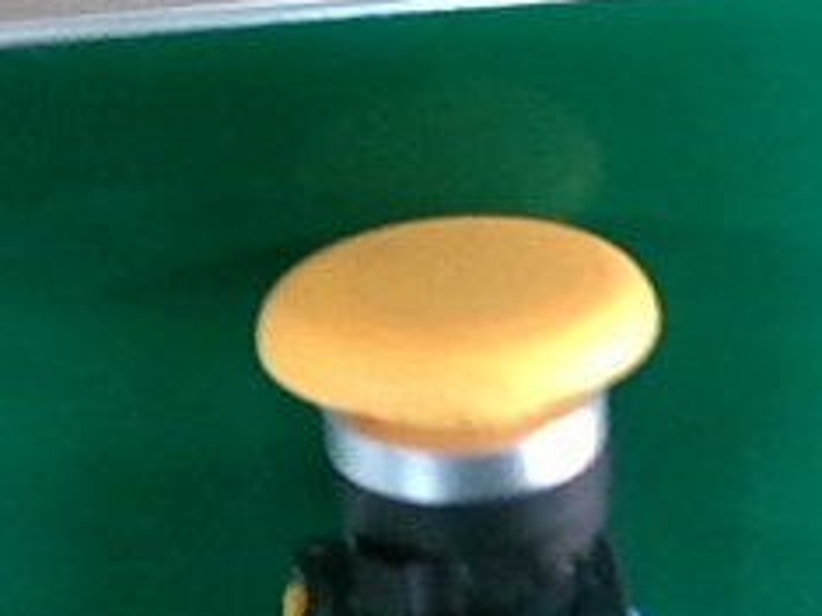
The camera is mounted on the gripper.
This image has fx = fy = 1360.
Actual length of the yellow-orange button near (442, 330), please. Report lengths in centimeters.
4.0 cm
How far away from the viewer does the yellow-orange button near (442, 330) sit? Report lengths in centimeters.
13.2 cm
